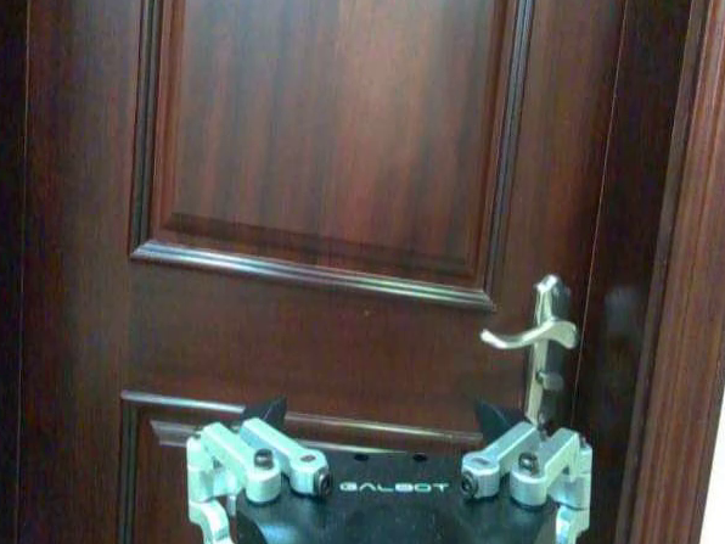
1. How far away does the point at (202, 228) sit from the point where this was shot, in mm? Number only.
455
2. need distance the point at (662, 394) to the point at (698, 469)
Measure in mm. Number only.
63
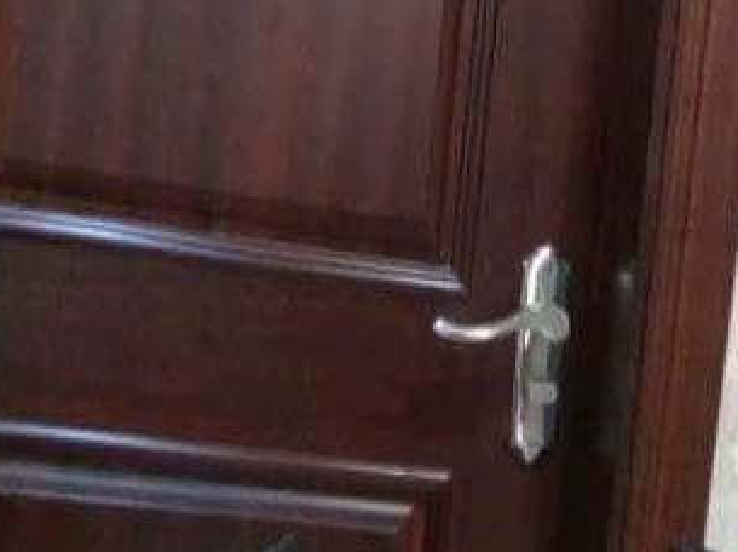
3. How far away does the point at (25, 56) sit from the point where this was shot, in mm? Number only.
664
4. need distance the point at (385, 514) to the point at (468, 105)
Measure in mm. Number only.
279
